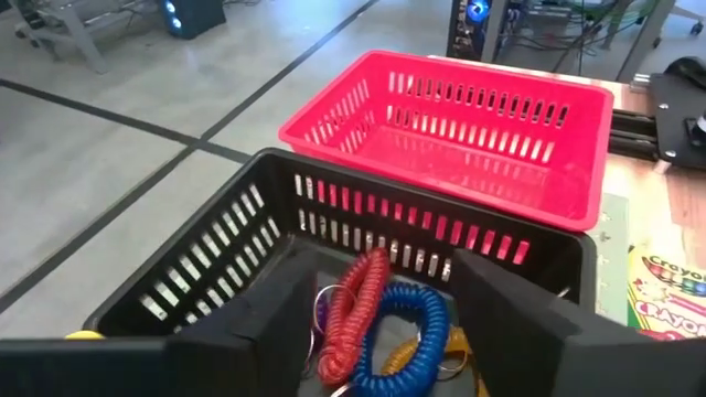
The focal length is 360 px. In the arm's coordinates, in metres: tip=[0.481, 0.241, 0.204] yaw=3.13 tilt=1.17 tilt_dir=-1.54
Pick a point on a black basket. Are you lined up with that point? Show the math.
Black basket: at (295, 200)
Where the gripper would land if lowered straight down: (394, 356)
Offset right in the picture ≈ -0.047 m
Offset up in the picture ≈ 0.075 m
Picture right, in the arm's axes = (cos(yaw), sin(yaw)) = (cos(3.13), sin(3.13)) = (-1.000, 0.012)
Picture up, in the arm's axes = (-sin(yaw), cos(yaw)) = (-0.012, -1.000)
Move = offset right · picture right + offset up · picture up = -0.047 · (-1.000, 0.012) + 0.075 · (-0.012, -1.000) = (0.046, -0.076) m
Target = tip + move = (0.481, 0.241) + (0.046, -0.076) = (0.527, 0.165) m
Distance to move = √(0.046² + (-0.076)²) = 0.089 m
Lined up (within 0.02 m)? 0.089 ≥ 0.02, so no
